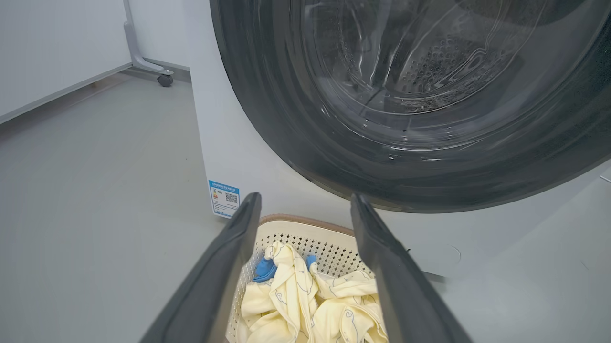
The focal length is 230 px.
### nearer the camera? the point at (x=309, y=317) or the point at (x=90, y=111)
It looks like the point at (x=309, y=317) is nearer.

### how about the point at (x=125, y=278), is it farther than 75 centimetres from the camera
no

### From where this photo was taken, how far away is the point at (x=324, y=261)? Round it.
I'd say 47 centimetres.

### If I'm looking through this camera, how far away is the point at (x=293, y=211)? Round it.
I'd estimate 46 centimetres.

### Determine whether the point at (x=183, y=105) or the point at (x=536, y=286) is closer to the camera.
The point at (x=536, y=286) is the nearer one.

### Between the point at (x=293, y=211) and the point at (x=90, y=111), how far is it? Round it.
approx 84 centimetres

